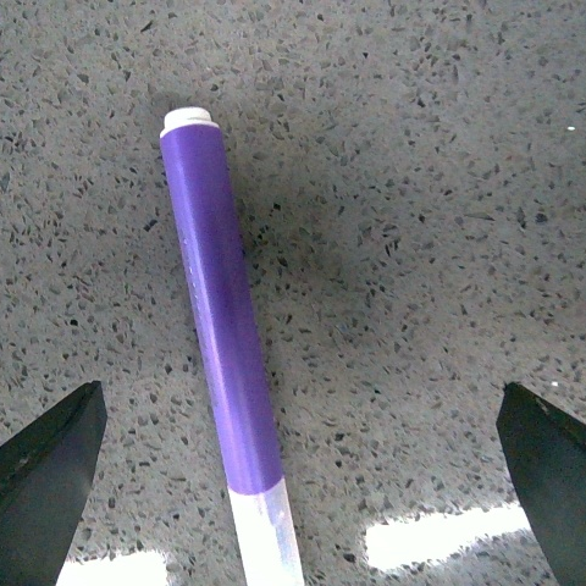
What's the horizontal offset of the purple pen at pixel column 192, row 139 from the tool tip in this view (mm)?
Left: 23 millimeters.
For alignment with the purple pen, how much vertical motion in the tool frame does the gripper need (mm)?
Up: 44 millimeters.
How much approach distance remains between the fingertips and the purple pen (mm)?
44 millimeters.
